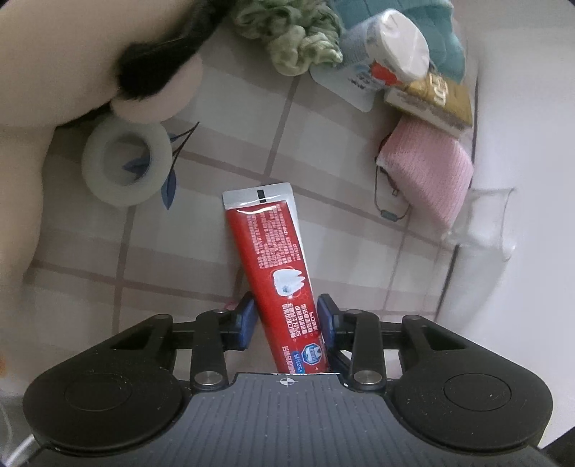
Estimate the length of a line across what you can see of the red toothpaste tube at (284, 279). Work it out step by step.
Physical span ≈ 2.7 cm
Edge pixels: (250, 286), (308, 275)
Span in the image = √((308 - 250)² + (286 - 275)²) = 59 px
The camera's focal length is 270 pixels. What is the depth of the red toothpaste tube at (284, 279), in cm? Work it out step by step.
Distance from the camera = focal length × physical span / span in the image = 270 × 2.7 / 59 = 12.4 cm
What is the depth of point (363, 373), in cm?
6.1
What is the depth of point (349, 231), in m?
0.191
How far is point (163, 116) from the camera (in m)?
0.083
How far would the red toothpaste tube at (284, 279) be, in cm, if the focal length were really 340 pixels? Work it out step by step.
Distance from the camera = focal length × physical span / span in the image = 340 × 2.7 / 59 = 15.6 cm
